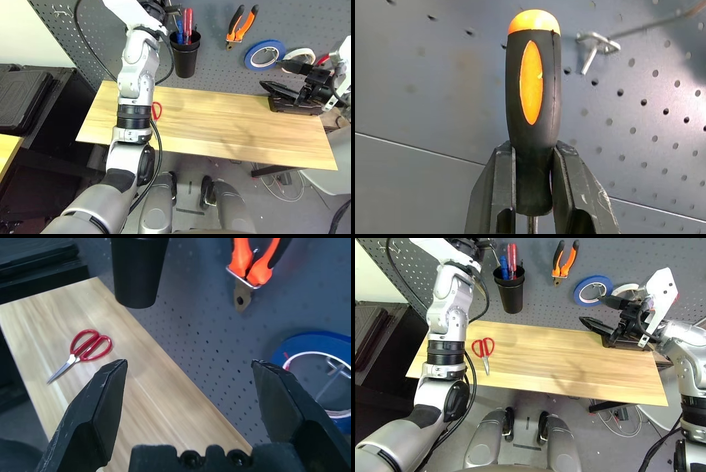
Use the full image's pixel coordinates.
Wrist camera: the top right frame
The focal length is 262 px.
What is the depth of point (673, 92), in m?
0.222
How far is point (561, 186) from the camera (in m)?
0.096
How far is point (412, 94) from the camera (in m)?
0.171
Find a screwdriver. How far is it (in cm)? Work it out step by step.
Pixel: (533, 107)
Edges: (532, 9), (534, 215)
Size in pixels = √((534 - 532)² + (215 - 9)²) = 206 px
Real size ≈ 8.9 cm
Depth = focal length · real size / size in pixels = 262 · 8.9 / 206 = 11.3 cm
